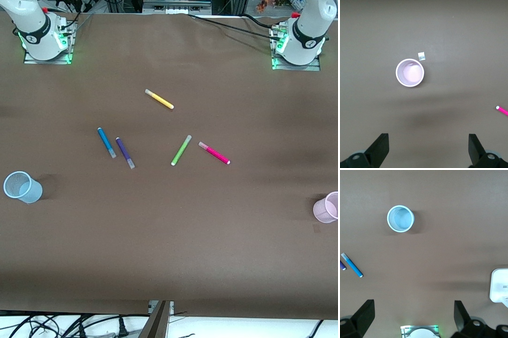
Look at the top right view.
Q: Compute the left/right, up/down and forward/back components of the move to the pale pink cup at (409, 73), in the hand frame. I need it in centimetres. Positive means right and down and forward.
A: (-9.8, -7.7, 37.0)
Q: Fingertips to the small tape scrap at (421, 56), what's the distance (centimetres)?
A: 40.8
